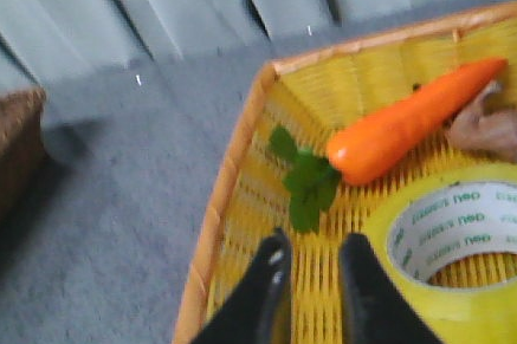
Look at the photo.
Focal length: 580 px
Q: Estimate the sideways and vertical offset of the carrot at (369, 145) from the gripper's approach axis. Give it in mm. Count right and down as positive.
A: 45, 79
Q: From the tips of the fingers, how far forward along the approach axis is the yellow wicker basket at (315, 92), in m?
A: 0.335
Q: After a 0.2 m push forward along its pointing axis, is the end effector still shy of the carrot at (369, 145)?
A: yes
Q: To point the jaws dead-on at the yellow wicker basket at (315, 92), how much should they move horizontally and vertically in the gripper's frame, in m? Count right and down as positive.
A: 0.012, 0.070
